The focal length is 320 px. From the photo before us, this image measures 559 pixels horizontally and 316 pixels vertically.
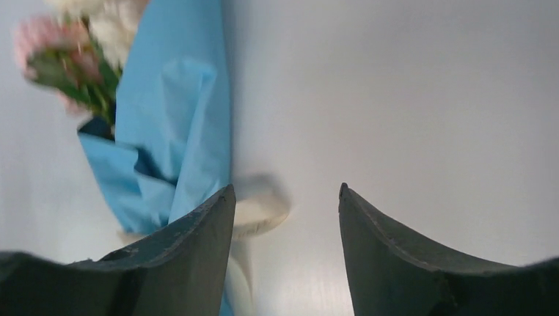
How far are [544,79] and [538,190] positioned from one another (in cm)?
7.3

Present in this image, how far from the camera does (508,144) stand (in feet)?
0.682

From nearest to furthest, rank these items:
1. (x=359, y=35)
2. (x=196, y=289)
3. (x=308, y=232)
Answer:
1. (x=196, y=289)
2. (x=359, y=35)
3. (x=308, y=232)

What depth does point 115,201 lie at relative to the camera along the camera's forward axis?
0.340m

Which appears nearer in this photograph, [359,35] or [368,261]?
[368,261]

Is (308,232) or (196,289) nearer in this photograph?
(196,289)

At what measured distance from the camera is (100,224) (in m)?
0.455

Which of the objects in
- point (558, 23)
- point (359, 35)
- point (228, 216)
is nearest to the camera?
point (228, 216)

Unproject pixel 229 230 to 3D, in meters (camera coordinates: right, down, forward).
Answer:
(-0.021, 0.031, 0.137)

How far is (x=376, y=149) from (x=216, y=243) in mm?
177

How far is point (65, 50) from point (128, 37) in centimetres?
9.9

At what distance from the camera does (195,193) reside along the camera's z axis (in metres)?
0.290

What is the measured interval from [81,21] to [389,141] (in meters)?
0.327

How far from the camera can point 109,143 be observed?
13.03 inches

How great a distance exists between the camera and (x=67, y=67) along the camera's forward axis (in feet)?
1.108

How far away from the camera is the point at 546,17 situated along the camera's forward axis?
19.3cm

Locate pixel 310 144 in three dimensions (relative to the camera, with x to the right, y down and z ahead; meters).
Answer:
(0.028, -0.012, 0.281)

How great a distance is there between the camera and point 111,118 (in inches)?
13.54

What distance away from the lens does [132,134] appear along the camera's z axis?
312 mm

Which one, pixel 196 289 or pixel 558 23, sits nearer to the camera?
pixel 196 289

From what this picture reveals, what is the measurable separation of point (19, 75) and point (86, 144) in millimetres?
335

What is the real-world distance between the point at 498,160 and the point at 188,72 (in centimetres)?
24.5

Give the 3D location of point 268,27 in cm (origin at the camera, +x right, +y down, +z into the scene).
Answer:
(-1.1, -12.2, 29.6)
